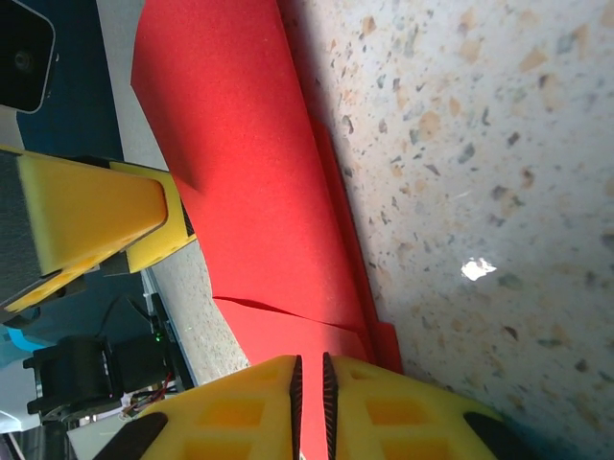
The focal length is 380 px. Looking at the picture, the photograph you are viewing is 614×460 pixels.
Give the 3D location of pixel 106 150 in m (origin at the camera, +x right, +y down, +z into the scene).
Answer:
(-0.345, -0.142, 0.636)

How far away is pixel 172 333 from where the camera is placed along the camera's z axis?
47.9cm

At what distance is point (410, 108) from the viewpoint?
0.067 metres

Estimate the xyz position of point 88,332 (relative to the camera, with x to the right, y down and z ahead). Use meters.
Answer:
(-0.439, 0.197, 0.744)

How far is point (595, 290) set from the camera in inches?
1.83

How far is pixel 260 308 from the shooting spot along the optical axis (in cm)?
13.4

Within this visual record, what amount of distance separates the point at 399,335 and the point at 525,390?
28 millimetres

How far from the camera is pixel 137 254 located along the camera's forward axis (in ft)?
0.612

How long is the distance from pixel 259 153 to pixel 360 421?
0.070m

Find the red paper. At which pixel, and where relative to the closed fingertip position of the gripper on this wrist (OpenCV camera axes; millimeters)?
(250,172), offset (-18, -52, 15)

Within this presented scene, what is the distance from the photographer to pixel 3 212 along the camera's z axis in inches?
4.01

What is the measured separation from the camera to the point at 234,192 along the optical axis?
120 mm

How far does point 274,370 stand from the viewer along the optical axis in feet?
0.260

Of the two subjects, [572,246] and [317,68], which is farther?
[317,68]

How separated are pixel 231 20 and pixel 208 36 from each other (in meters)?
0.012

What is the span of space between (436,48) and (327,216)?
0.139ft

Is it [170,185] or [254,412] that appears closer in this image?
[254,412]

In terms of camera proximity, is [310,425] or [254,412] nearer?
[254,412]
